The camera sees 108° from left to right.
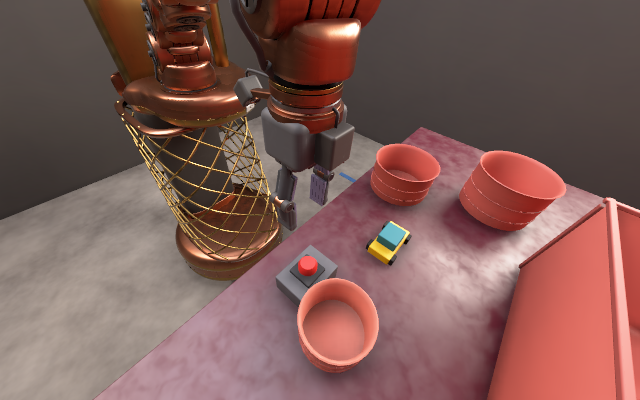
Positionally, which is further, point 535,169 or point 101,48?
point 101,48

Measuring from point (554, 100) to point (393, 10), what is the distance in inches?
45.80

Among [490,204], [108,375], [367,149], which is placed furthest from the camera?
[367,149]

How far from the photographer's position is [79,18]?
1.263 m

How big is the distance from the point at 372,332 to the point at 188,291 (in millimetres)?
1148

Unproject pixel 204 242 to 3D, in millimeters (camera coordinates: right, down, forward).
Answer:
(-572, 210, 1168)

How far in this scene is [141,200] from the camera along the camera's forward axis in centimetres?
159.6

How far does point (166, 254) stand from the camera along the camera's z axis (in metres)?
1.328

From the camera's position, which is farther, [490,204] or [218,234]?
[218,234]

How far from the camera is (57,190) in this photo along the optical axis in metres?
1.550

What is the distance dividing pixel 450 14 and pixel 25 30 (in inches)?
90.42

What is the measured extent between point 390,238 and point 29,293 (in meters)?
1.718

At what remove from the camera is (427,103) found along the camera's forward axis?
5.967ft

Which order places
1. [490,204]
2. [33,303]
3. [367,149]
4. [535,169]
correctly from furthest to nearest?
[367,149]
[33,303]
[535,169]
[490,204]

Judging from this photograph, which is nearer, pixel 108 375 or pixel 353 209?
pixel 353 209

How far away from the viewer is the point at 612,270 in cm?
29.4

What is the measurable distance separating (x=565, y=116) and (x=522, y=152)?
0.924 feet

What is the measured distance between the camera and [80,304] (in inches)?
44.08

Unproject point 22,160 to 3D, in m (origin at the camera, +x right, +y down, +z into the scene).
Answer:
(-1.721, -0.228, 1.364)

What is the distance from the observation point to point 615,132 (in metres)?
1.275

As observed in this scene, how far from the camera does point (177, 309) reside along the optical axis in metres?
1.131

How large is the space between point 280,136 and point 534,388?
1.415 feet

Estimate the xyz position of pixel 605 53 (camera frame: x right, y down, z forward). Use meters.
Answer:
(1.410, -0.723, 1.164)
